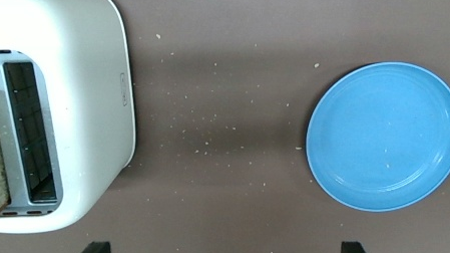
Input: Along the line the hand is pointing, how far ahead of the fingertips does the blue plate at (385, 133) lie? Measure in inches.
Output: 13.3
Input: How far is the toaster at (44, 40) from where the fingertips are? Measure in inches.
Output: 9.5
Input: Is the blue plate at (385, 133) rightward of where the gripper currently is? Write 1 for yes and 0 for no.
Output: 1
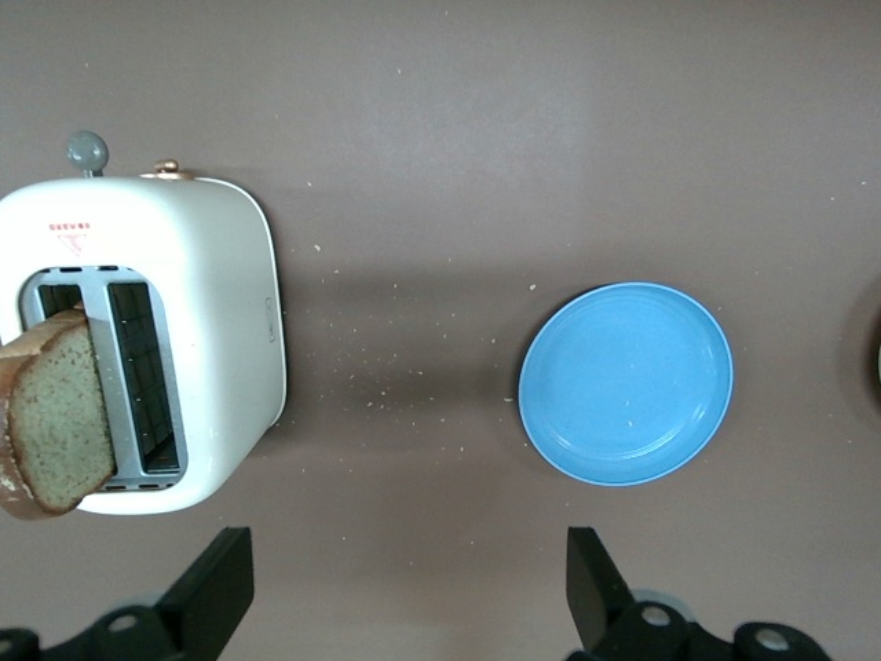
Input: Along the line the hand is pointing, how far ahead of the fingertips does the blue plate at (628, 372) lie? Measure in inches.
Output: 13.4
Input: How far is the toaster at (163, 254) from where the fingertips are? Measure in inches.
Output: 9.6
Input: Is the bread slice at (57, 446) rightward of where the gripper currently is? Write 1 for yes and 0 for no.
Output: 0
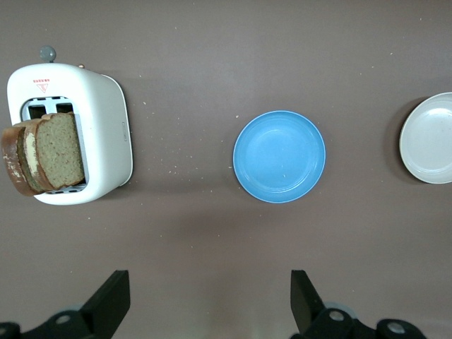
Input: Along the line the hand is pointing, how far ahead of the fingertips does the bread slice at (51, 144) lie? Measure in inches.
Output: 8.8
Input: How far is the toaster at (51, 87) from where the fingertips are? Measure in inches.
Output: 15.8
Input: Is the bread slice at (51, 144) rightward of where the gripper currently is? Write 1 for yes and 0 for no.
Output: 0
